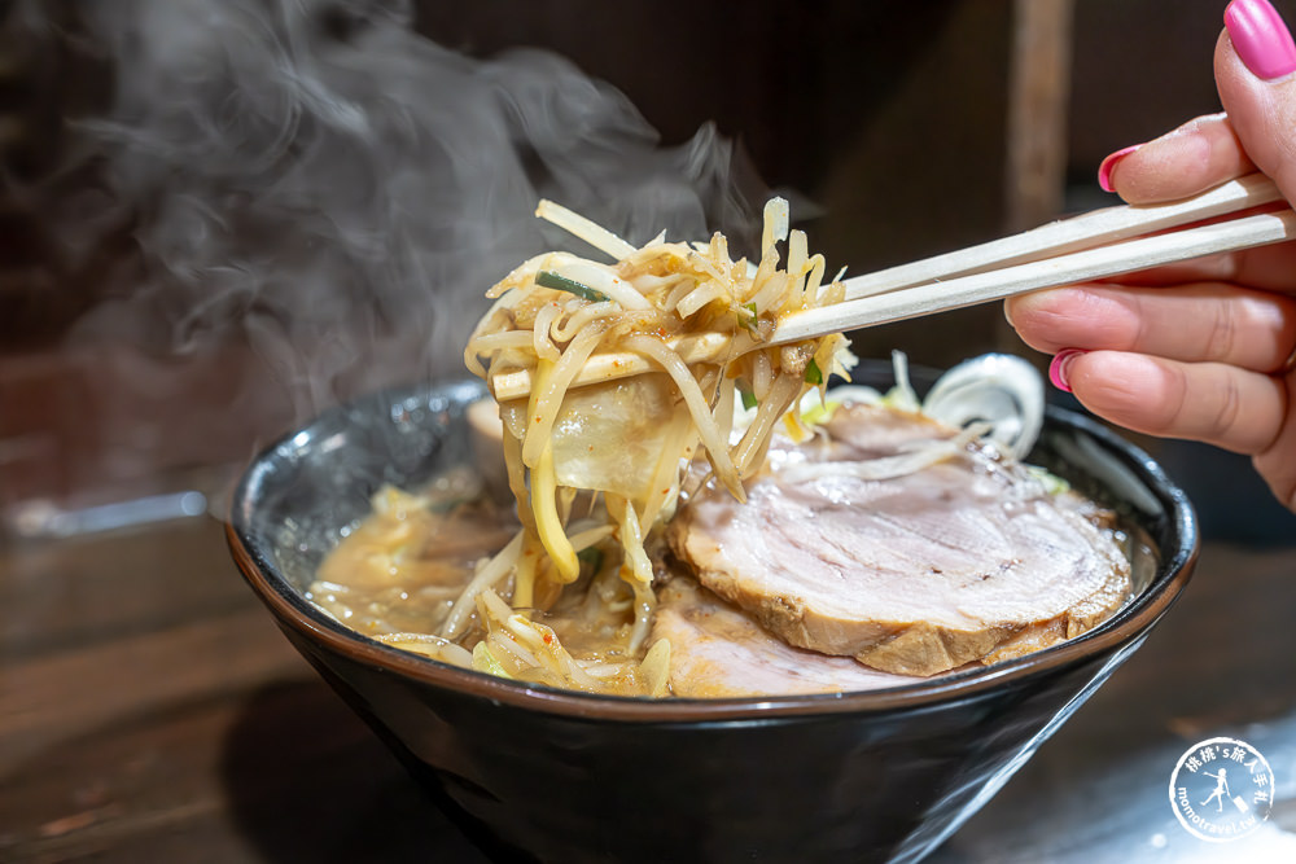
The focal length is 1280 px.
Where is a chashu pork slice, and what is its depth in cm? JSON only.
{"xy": [903, 549], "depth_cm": 27.0}
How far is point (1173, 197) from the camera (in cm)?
25.9
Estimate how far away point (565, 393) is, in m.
0.256
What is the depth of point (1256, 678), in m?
0.331
